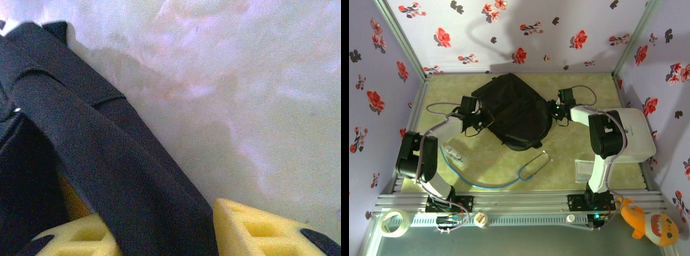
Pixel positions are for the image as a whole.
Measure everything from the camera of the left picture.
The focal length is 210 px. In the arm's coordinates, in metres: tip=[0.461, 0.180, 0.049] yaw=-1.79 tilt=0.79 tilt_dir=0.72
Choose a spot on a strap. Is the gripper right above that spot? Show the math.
Strap: pixel (107, 160)
Going straight down, the gripper lands at: (188, 203)
Error right in the image ~ -0.022 m
Error up in the image ~ 0.023 m
Image right, in the arm's axes = (cos(yaw), sin(yaw)) = (cos(-1.79), sin(-1.79)) = (-0.217, -0.976)
Image up, in the arm's axes = (-sin(yaw), cos(yaw)) = (0.976, -0.217)
Move = error right * image right + error up * image up = -0.022 * (-0.217, -0.976) + 0.023 * (0.976, -0.217) = (0.027, 0.016) m
Goal = tip + move = (0.461, 0.180) + (0.027, 0.016) = (0.488, 0.196) m
Length of the move = sqrt(0.027**2 + 0.016**2) = 0.031 m
Lined up (within 0.02 m)? 0.031 >= 0.02, so no
